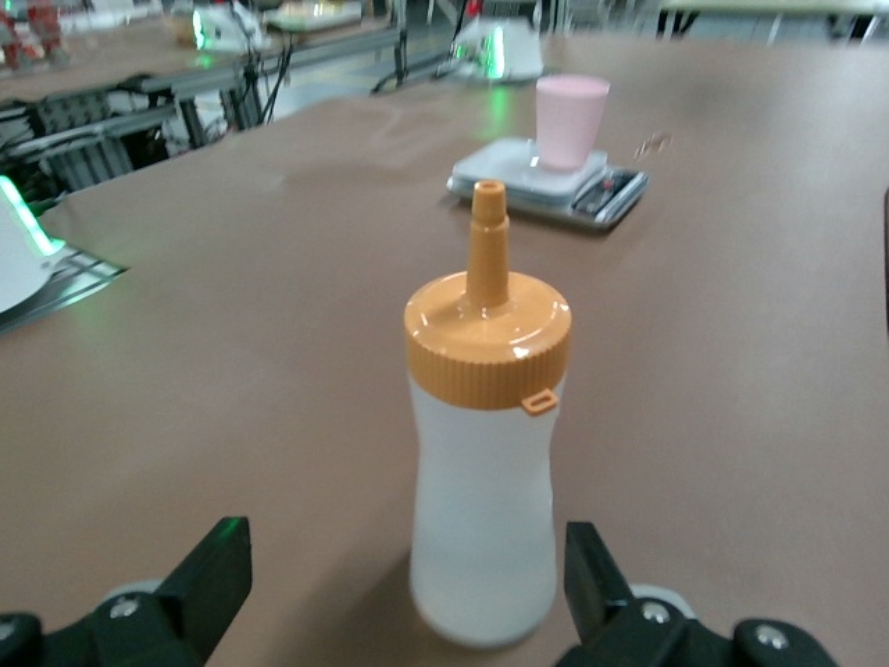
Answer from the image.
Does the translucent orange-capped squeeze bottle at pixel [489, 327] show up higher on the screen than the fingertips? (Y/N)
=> Y.
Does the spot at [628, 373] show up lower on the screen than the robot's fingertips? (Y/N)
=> N.
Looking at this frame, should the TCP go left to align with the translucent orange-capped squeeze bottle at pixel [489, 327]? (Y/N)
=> N.
